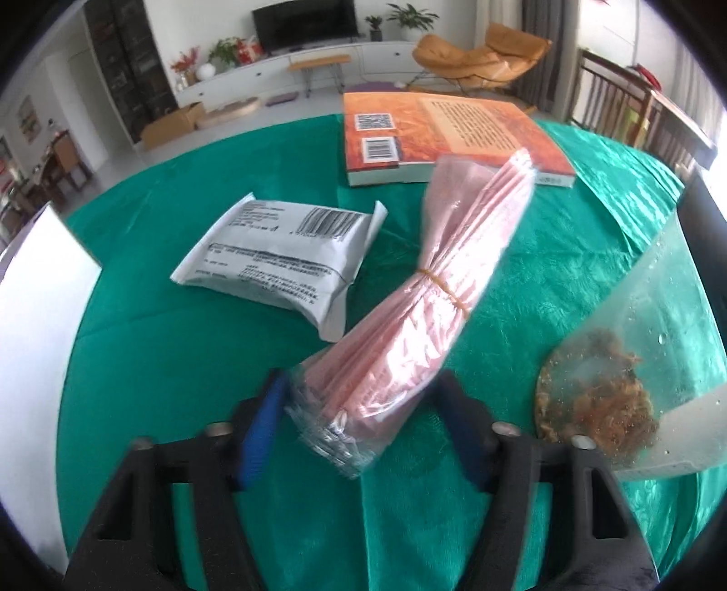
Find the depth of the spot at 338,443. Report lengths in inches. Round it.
About 4 in from the camera.
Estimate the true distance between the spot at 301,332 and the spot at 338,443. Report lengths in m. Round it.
Estimated: 0.07 m.
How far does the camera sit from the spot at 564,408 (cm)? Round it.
Close to 10 cm.
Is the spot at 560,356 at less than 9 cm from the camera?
no
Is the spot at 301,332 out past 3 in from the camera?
yes
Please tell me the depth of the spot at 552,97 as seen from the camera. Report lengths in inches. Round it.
54 in, roughly.
